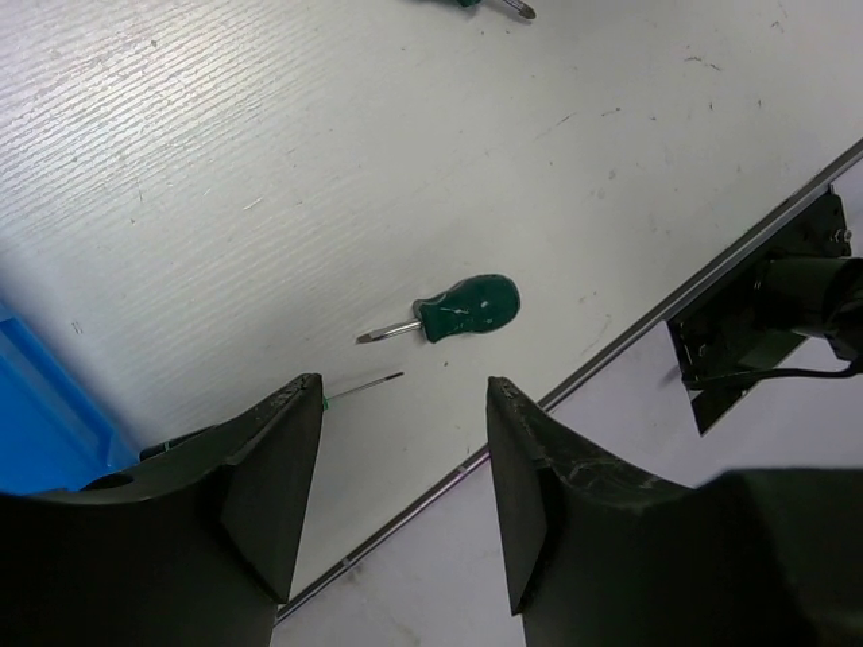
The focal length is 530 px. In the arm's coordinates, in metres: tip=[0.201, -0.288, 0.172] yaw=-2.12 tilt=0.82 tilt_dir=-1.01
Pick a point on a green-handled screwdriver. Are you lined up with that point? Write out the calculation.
Green-handled screwdriver: at (480, 303)
Where the gripper would land, going straight down: (290, 315)
Offset right in the picture ≈ 0.104 m
Offset up in the picture ≈ 0.005 m
Picture right, in the arm's axes = (cos(yaw), sin(yaw)) = (cos(-2.12), sin(-2.12)) = (-0.522, -0.853)
Picture up, in the arm's axes = (-sin(yaw), cos(yaw)) = (0.853, -0.522)
Move = offset right × picture right + offset up × picture up = 0.104 × (-0.522, -0.853) + 0.005 × (0.853, -0.522) = (-0.050, -0.091) m
Target = tip + move = (0.201, -0.288) + (-0.050, -0.091) = (0.151, -0.379) m
Distance to move = √((-0.050)² + (-0.091)²) = 0.104 m
Lined up (within 0.02 m)? 0.104 ≥ 0.02, so no
